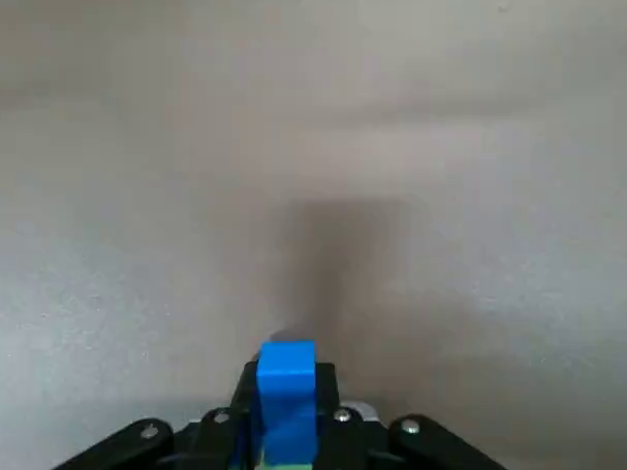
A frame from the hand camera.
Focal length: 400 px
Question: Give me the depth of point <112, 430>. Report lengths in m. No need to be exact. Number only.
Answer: 0.16

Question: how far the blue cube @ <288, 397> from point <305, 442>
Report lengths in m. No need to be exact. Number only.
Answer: 0.02

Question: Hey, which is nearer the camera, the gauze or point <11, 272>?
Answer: no gauze in view

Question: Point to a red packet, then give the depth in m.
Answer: not visible

